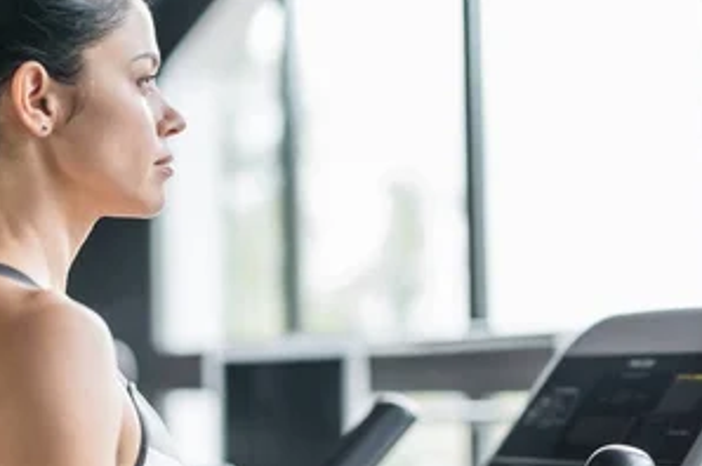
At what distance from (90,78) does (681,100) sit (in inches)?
65.9

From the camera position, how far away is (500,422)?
3321 mm

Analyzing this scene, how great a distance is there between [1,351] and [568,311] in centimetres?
213

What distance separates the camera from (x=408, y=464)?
3.83m

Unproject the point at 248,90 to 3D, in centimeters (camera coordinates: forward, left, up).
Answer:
(464, 26, 36)

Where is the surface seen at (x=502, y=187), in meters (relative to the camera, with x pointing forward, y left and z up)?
(3.65, -0.31, 0.09)

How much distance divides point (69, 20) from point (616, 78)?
6.02ft

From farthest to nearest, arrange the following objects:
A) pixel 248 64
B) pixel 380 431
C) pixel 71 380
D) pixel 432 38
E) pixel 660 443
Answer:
1. pixel 248 64
2. pixel 432 38
3. pixel 380 431
4. pixel 660 443
5. pixel 71 380

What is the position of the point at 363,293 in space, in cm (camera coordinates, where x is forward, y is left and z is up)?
(419, -3, -14)

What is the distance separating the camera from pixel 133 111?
166cm

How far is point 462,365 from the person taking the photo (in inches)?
135

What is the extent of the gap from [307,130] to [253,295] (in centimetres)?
61

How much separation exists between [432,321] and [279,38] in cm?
93

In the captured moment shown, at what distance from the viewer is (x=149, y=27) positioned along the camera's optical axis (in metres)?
1.72

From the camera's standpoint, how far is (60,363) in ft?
4.48

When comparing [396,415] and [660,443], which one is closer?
[660,443]

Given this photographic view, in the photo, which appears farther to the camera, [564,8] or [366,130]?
[366,130]

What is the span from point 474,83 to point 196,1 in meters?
1.33

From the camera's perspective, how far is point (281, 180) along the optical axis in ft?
14.6

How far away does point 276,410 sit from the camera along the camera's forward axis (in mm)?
3574

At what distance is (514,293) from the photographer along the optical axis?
3.60 metres

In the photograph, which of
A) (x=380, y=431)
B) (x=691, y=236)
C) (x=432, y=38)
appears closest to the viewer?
(x=380, y=431)

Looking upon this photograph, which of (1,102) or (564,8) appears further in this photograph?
(564,8)
